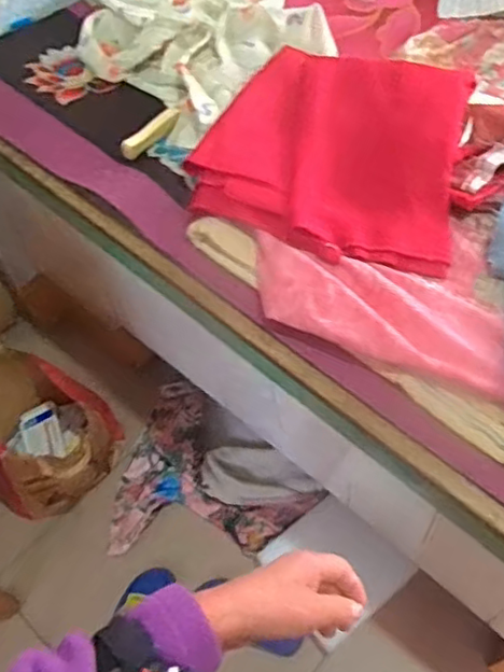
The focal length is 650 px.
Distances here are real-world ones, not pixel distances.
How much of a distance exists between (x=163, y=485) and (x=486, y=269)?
2.945ft

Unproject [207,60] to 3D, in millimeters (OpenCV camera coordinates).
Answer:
(-64, -439, 1053)

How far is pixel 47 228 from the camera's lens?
1.602m

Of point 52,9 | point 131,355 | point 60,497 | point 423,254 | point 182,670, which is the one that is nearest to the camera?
point 182,670

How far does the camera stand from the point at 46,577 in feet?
4.858

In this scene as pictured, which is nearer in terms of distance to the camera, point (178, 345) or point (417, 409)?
point (417, 409)

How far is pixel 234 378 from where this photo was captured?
4.370 ft

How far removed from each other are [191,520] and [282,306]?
0.776 meters

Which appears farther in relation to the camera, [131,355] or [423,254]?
[131,355]

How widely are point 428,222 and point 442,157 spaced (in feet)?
0.316

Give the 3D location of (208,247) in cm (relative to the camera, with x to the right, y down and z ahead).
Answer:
(-5.2, -12.2, 90.8)

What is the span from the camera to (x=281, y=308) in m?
0.814

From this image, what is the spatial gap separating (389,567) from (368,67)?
940mm

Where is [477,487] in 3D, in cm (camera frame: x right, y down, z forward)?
(26.2, 17.5, 72.1)

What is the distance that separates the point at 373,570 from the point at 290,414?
35.7 cm

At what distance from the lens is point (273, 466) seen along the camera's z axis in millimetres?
1369

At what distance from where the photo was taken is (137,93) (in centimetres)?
109.0

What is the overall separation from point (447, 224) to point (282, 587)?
22.08 inches

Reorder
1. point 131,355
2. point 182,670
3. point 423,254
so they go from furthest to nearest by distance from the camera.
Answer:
point 131,355 > point 423,254 > point 182,670

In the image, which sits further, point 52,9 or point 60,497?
point 60,497

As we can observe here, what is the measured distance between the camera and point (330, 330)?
30.78 inches

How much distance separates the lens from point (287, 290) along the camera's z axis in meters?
0.813

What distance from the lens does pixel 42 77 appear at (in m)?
1.118
